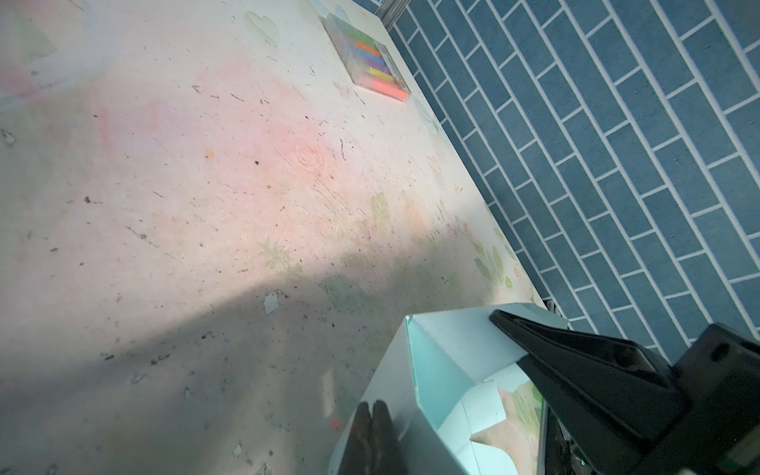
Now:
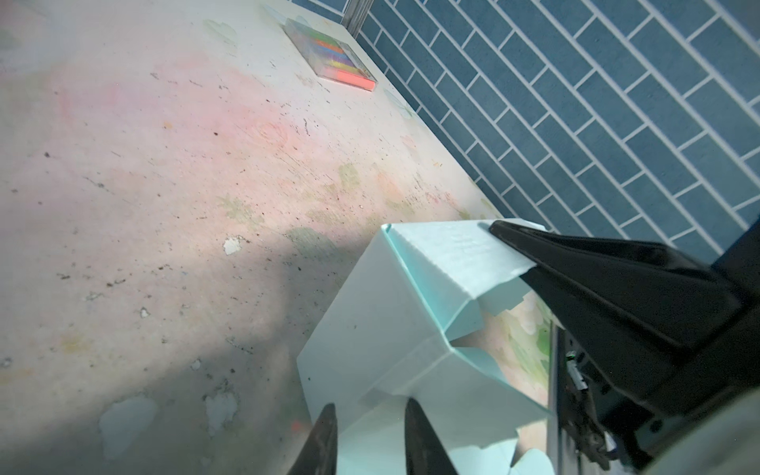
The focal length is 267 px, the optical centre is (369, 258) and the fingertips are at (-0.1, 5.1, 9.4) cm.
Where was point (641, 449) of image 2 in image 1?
out of view
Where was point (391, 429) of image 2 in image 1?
out of view
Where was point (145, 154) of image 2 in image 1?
[188, 193]
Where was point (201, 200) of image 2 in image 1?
[242, 249]
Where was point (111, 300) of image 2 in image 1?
[155, 381]
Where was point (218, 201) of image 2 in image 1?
[258, 248]
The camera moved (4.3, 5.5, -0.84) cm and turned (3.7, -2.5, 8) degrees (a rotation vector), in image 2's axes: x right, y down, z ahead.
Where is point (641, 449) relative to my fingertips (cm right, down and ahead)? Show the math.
Match in image 1: out of view, so can't triangulate
Depth ≈ 10.6 cm
Right of the camera ≈ 10.9 cm
Down from the camera ≈ 7.1 cm
From the fingertips = (right, down, depth) − fingertips = (10.9, 7.1, 10.6) − (-0.1, 5.1, 9.4) = (11.0, 2.0, 1.2) cm
Would closing now pinch that exact spot? no
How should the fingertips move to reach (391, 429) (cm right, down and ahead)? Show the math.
Match in image 1: out of view, so can't triangulate
Depth ≈ 10.8 cm
Right of the camera ≈ 0.9 cm
Down from the camera ≈ 6.4 cm
From the fingertips = (right, down, depth) − fingertips = (0.9, 6.4, 10.8) − (-0.1, 5.1, 9.4) = (1.0, 1.3, 1.4) cm
Would closing now pinch that exact spot? no
